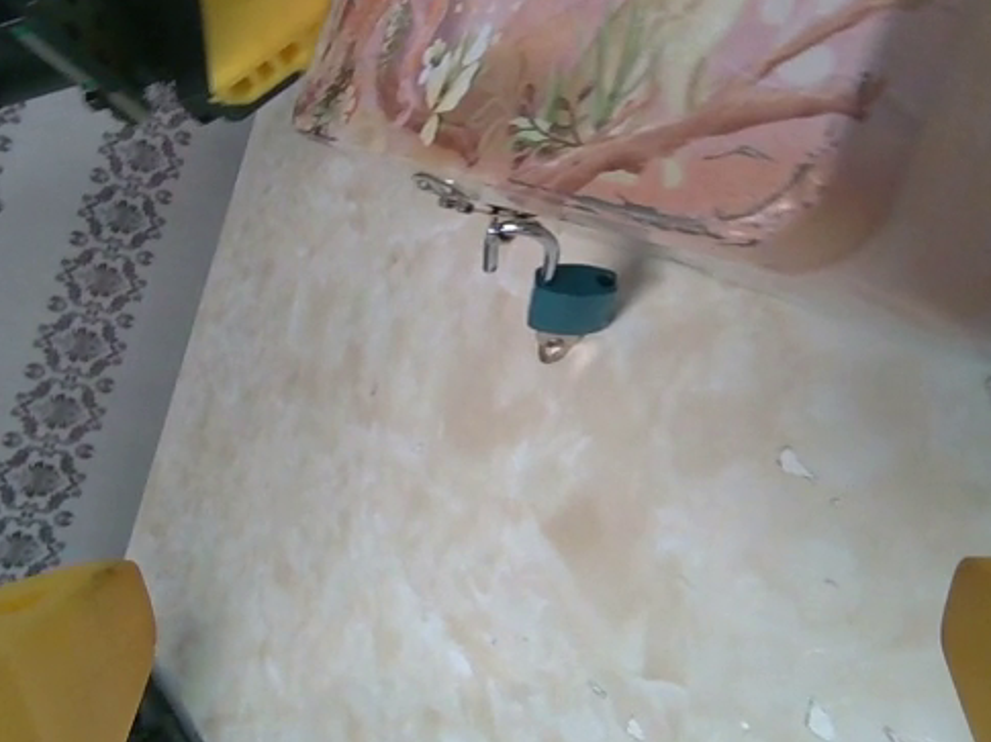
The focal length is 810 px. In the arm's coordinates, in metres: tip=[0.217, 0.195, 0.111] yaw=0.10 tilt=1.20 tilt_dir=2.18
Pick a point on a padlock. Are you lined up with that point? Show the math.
Padlock: at (571, 301)
Spot straight below the gripper: (972, 644)
Offset right in the picture ≈ -0.082 m
Offset up in the picture ≈ 0.099 m
Picture right, in the arm's axes = (cos(yaw), sin(yaw)) = (cos(0.10), sin(0.10)) = (0.995, 0.100)
Picture up, in the arm's axes = (-sin(yaw), cos(yaw)) = (-0.100, 0.995)
Move = offset right · picture right + offset up · picture up = -0.082 · (0.995, 0.100) + 0.099 · (-0.100, 0.995) = (-0.091, 0.090) m
New position = tip + move = (0.217, 0.195) + (-0.091, 0.090) = (0.126, 0.285) m
Distance to move = √((-0.091)² + 0.090²) = 0.128 m
Lined up (within 0.02 m)? 0.128 ≥ 0.02, so no
